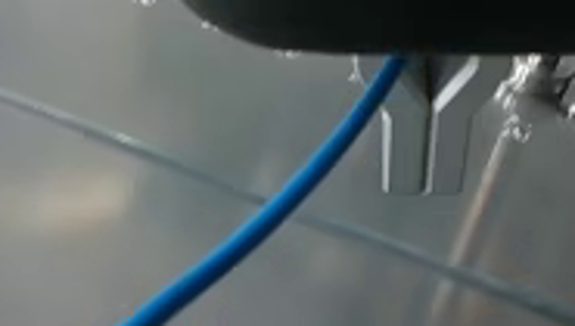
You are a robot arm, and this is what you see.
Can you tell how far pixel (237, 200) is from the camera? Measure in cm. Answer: 19.2
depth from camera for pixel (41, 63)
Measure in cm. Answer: 21.6
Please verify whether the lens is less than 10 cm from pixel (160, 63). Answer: no
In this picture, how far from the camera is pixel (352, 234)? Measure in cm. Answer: 19.0
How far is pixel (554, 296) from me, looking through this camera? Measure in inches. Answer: 7.3
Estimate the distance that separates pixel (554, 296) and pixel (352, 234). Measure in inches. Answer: 1.6
